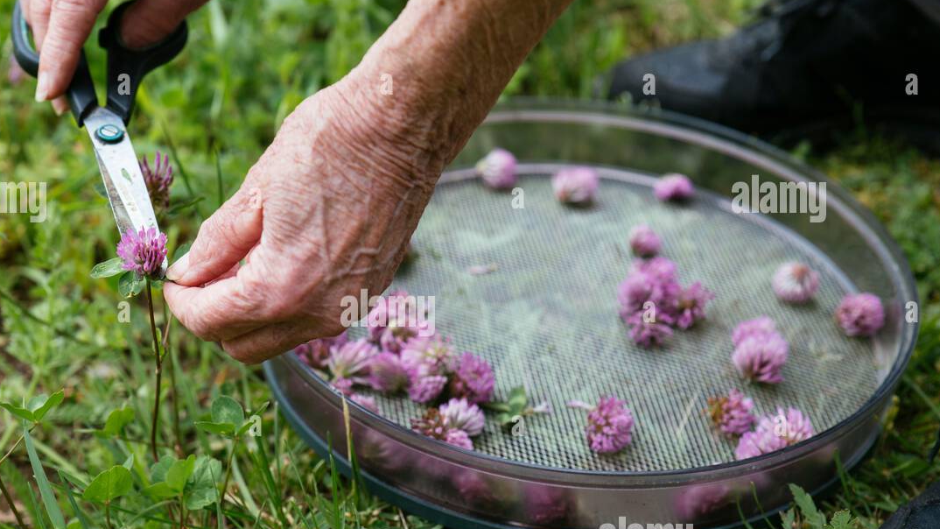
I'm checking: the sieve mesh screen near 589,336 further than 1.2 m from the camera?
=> No
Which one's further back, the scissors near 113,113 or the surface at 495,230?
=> The surface at 495,230
